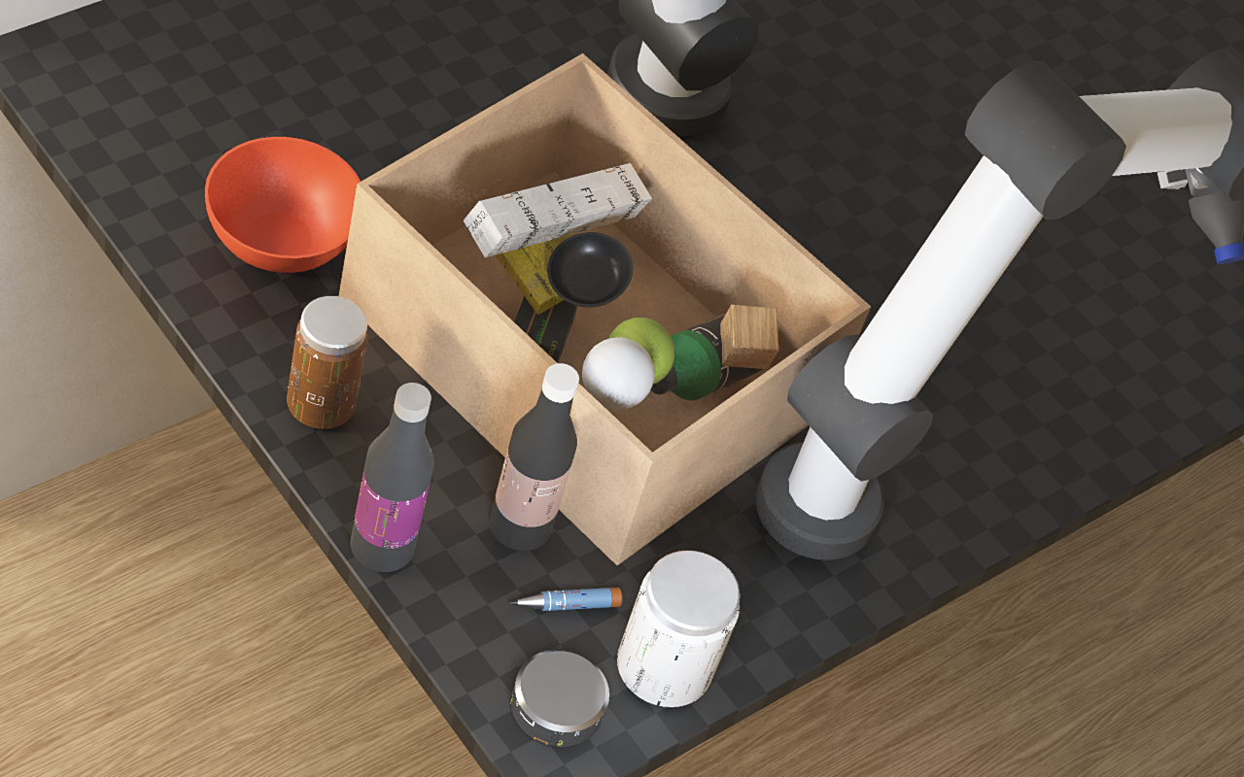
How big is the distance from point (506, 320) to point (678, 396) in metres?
0.235

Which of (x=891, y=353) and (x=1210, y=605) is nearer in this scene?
(x=891, y=353)

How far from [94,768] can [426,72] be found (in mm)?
988

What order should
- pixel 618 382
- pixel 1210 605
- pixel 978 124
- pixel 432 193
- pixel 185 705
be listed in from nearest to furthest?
1. pixel 978 124
2. pixel 618 382
3. pixel 432 193
4. pixel 185 705
5. pixel 1210 605

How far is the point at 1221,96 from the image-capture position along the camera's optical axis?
2.306 m

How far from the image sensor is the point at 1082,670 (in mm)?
3557

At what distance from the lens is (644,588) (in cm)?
231.8

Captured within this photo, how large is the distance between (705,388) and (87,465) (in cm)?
121.5

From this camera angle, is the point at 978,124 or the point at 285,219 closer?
the point at 978,124

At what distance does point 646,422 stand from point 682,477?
0.155 meters

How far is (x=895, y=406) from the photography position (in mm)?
2373

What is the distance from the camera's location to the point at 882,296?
8.983 ft

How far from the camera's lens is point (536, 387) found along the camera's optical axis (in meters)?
2.417

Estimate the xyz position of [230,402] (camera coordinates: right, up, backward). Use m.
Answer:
(-0.372, -0.013, -2.501)

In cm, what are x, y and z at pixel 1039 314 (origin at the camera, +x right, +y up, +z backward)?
(43.9, 7.8, -276.5)

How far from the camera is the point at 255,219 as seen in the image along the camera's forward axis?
263.7cm

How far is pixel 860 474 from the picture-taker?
2.403 meters

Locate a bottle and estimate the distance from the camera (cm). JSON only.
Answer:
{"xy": [536, 465], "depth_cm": 235.4}

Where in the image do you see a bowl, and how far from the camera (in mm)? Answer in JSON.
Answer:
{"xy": [590, 269], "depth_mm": 2562}
